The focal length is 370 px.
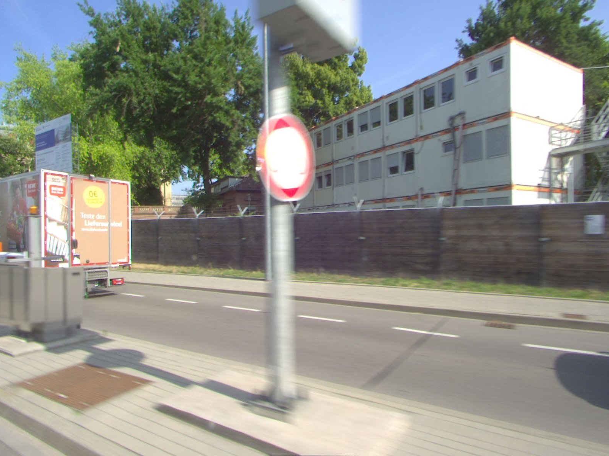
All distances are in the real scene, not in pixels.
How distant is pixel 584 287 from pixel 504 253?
1850 millimetres

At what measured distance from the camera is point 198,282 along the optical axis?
481 inches

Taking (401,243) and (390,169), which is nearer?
(401,243)

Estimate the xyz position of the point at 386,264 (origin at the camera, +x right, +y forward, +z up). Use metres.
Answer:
(2.52, 11.39, -1.07)

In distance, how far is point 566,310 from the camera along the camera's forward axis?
6.93m

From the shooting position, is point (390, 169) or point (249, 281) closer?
point (249, 281)

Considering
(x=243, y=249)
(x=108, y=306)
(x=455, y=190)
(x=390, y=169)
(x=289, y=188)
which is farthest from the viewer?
(x=390, y=169)

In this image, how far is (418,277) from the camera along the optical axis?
35.7ft

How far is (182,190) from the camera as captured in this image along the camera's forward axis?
77.1 feet

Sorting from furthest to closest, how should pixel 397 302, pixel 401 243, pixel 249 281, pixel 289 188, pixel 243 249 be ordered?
pixel 243 249 → pixel 249 281 → pixel 401 243 → pixel 397 302 → pixel 289 188

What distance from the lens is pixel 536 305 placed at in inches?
292

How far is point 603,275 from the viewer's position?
857 centimetres

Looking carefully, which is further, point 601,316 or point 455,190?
point 455,190

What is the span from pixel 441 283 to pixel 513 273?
1807mm

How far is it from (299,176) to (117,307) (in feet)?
24.1

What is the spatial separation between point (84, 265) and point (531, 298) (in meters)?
10.2

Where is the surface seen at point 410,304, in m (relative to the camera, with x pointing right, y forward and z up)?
(2.26, 7.90, -1.58)

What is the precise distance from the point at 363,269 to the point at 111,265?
7.11 metres

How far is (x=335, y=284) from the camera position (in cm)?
1052

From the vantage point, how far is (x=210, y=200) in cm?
2490

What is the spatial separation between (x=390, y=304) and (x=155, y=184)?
5668 centimetres

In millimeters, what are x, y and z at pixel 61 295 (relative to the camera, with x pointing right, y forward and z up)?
(-3092, 4792, -830)

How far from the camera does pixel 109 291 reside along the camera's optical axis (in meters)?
11.0
